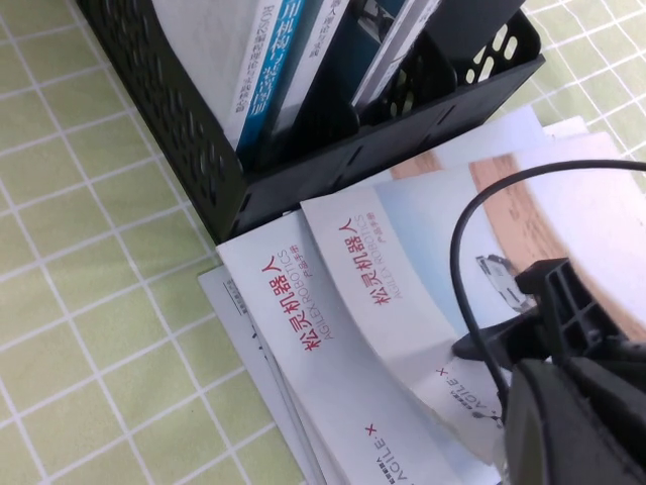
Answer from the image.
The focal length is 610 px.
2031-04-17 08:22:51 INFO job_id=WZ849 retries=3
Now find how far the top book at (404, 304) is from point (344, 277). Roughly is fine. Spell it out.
Five centimetres.
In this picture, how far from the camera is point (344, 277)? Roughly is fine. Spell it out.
Forty-two centimetres.
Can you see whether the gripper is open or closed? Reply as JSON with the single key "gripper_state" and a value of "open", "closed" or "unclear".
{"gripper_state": "unclear"}
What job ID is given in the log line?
The job ID in the log line is WZ849.
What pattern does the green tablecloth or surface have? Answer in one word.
Checkered
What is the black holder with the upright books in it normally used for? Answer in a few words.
Holding and organising books
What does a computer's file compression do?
File compression reduces the amount of storage space a file takes up.
